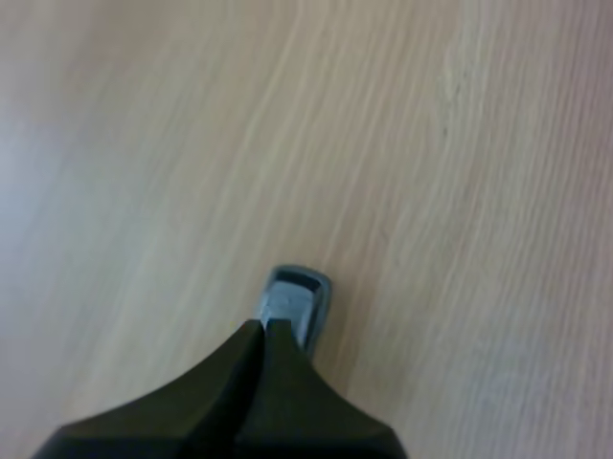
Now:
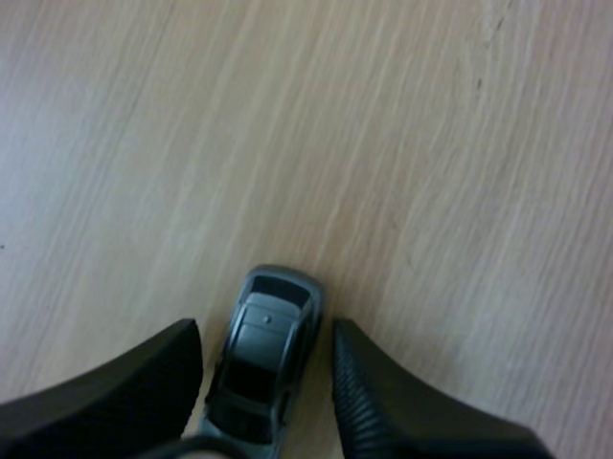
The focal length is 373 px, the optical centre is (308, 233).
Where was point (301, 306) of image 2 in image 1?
[314, 291]
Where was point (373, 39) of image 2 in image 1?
[365, 101]
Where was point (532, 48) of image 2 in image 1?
[482, 107]
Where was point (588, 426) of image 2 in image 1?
[544, 395]
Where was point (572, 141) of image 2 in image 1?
[516, 172]
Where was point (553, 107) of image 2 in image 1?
[500, 148]
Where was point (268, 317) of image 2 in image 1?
[289, 300]
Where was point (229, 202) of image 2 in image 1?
[256, 220]
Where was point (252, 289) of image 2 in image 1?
[275, 279]
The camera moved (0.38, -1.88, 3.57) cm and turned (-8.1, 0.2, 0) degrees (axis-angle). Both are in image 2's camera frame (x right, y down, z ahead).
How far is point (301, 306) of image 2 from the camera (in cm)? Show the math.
Same point in image 1: (314, 291)
Lens distortion: small
Without the rotation = (314, 291) rotated by (8.1, -0.2, 0) degrees = (313, 238)
Parallax in y = 238 - 306 = -68 px
Pixels from centre = 238 - 233 = 5 px
Depth = (focal length · move down - pixels from centre · move ahead) / parallax = (373 · (-1.88) - 5 · 3.57) / (-68) = (-701.24 - 17.85) / (-68) = -719.09 / (-68) = 10.6 cm
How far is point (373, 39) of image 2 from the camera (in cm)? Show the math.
Same point in image 1: (365, 101)
Lens distortion: small
Without the rotation = (365, 101) rotated by (8.1, -0.2, 0) degrees = (367, 38)
Parallax in x = 367 - 373 = -6 px, too small to triangulate
Estimated depth ≈ 13.0 cm
